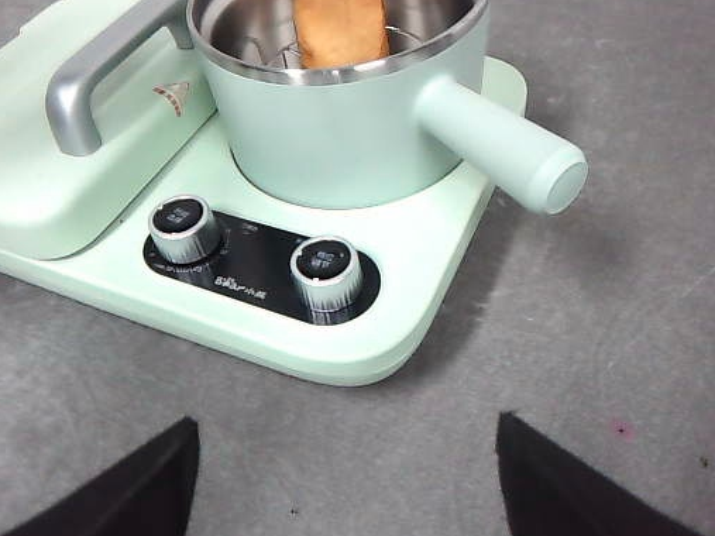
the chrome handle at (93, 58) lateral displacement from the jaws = 0.135 m left
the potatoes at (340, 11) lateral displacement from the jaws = 0.002 m left
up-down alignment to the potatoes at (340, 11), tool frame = 0.084 m up
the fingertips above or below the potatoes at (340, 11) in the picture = below
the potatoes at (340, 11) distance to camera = 0.328 m
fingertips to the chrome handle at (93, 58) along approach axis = 0.261 m
